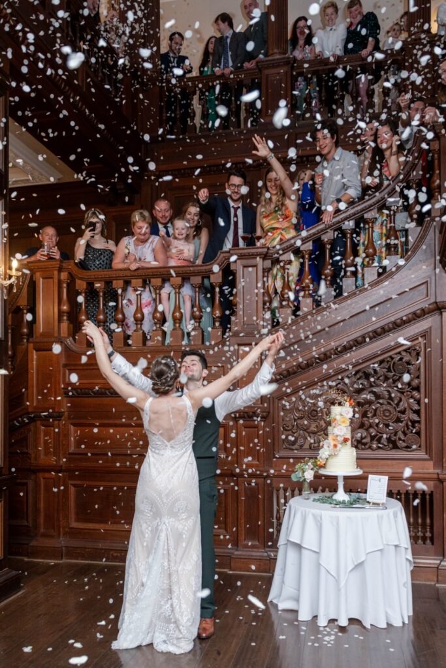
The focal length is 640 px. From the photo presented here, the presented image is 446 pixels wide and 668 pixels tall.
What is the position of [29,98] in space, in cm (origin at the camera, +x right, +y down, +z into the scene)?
(-164, -199, 539)

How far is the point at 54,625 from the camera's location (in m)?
3.88

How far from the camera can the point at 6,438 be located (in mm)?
4648

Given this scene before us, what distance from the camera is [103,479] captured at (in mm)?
5387

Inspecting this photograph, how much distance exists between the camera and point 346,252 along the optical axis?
4957 millimetres

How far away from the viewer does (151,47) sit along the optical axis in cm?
795

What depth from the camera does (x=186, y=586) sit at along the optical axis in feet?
11.3

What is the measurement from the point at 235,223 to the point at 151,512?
304cm

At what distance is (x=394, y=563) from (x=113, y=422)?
2551 millimetres

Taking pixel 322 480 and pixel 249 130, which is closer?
pixel 322 480

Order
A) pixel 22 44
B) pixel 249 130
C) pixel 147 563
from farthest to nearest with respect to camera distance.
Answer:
1. pixel 249 130
2. pixel 22 44
3. pixel 147 563

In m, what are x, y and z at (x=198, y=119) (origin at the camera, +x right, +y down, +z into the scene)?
(-0.34, -2.99, 8.88)

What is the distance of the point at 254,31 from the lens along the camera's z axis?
25.3ft

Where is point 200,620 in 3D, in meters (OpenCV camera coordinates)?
(-0.13, 1.66, 3.70)

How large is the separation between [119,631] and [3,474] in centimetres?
153

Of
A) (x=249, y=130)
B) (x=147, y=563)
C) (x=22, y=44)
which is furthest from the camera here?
(x=249, y=130)

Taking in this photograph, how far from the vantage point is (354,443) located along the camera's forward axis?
4887mm

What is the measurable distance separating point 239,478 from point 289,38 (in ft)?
19.9

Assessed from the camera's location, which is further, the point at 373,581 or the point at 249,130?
the point at 249,130

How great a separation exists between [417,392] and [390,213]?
54.4 inches

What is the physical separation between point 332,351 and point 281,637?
211 cm

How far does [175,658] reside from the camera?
134 inches
